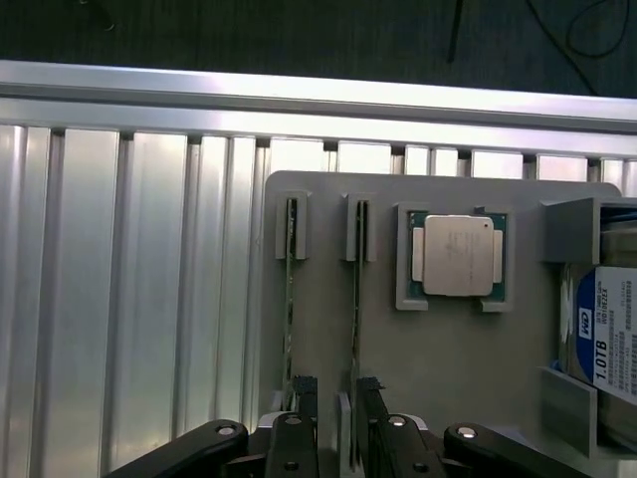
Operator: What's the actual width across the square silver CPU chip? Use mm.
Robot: 38 mm
